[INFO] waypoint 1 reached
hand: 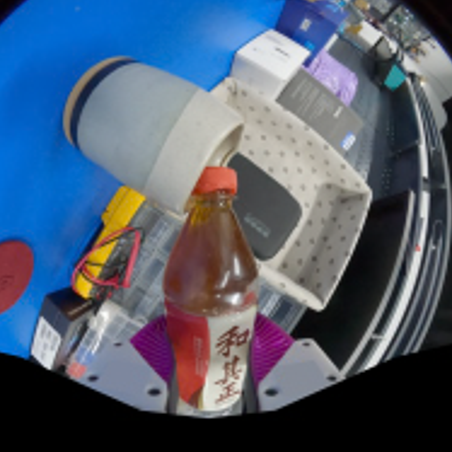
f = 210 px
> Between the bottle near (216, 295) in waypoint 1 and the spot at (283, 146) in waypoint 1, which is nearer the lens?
The bottle near (216, 295) in waypoint 1
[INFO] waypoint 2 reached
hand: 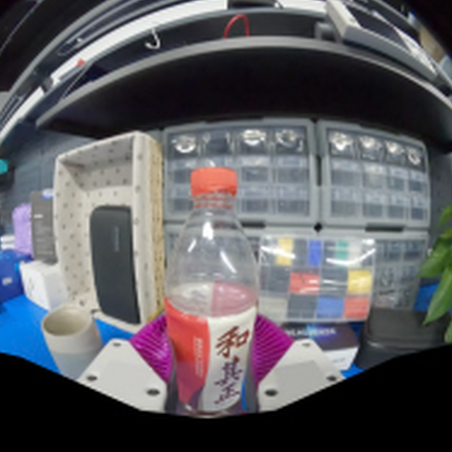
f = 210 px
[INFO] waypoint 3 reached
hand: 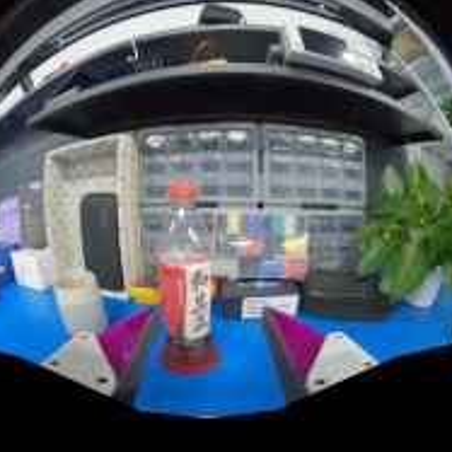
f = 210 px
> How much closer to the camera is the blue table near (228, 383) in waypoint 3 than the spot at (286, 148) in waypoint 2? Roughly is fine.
16 cm
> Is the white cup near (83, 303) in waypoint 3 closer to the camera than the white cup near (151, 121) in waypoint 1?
No
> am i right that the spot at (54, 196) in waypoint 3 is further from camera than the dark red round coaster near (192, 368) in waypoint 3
Yes
